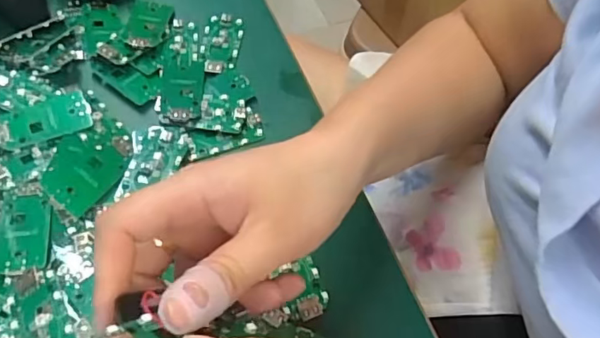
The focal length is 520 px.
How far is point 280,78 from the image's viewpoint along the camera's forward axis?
1.316ft

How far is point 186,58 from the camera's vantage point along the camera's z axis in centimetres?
39.7

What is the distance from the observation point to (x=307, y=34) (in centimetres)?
140.8

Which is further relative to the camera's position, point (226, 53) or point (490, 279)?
point (226, 53)

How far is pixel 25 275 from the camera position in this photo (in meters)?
0.28

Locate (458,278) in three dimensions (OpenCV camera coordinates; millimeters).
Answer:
(103, 71, 351)

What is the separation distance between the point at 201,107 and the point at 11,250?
155 millimetres

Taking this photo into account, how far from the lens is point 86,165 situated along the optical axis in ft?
1.07

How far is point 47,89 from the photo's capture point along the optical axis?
0.37 metres

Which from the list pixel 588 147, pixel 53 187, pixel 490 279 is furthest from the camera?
pixel 490 279

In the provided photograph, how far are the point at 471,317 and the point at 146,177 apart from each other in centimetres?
22.7

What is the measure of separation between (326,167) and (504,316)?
18.1 centimetres

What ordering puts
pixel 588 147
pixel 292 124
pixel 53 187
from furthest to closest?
pixel 292 124 > pixel 53 187 > pixel 588 147

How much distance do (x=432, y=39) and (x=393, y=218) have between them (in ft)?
0.48

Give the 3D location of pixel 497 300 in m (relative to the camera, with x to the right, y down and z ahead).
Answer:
(0.122, 0.081, 0.335)

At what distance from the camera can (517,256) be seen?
0.896 ft

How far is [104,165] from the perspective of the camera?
1.093 ft

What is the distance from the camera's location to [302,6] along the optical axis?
62.45 inches

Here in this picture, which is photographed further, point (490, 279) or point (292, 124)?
point (292, 124)

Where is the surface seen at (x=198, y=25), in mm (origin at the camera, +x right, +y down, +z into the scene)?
(-86, -120, 420)

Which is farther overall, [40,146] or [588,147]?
[40,146]

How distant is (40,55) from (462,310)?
35.2cm

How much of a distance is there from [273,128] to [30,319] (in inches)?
7.79
